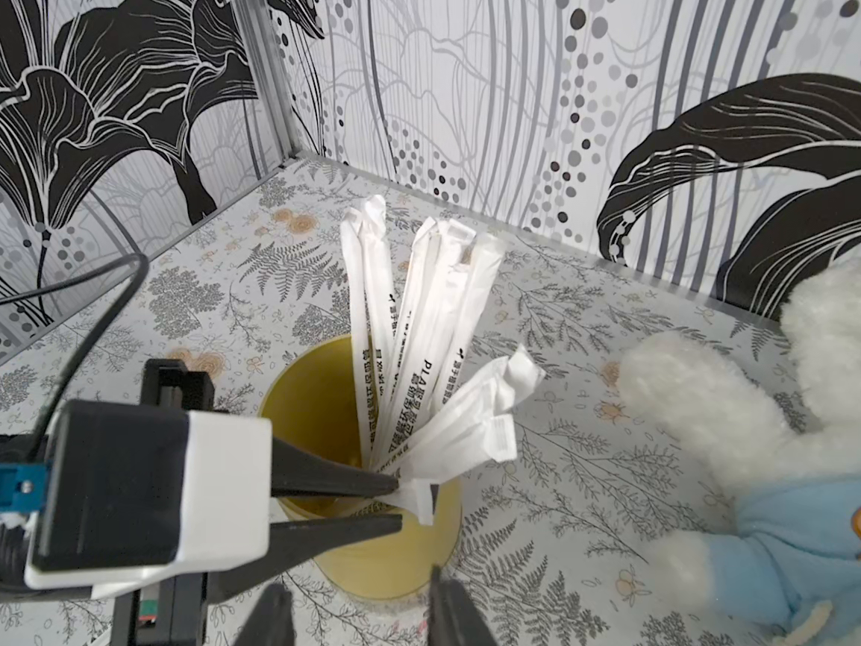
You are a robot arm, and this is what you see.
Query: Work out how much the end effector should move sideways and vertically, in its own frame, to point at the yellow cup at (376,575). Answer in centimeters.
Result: right 0.7 cm / down 17.2 cm
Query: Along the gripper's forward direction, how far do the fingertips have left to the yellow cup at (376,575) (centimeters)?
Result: 14.3 cm
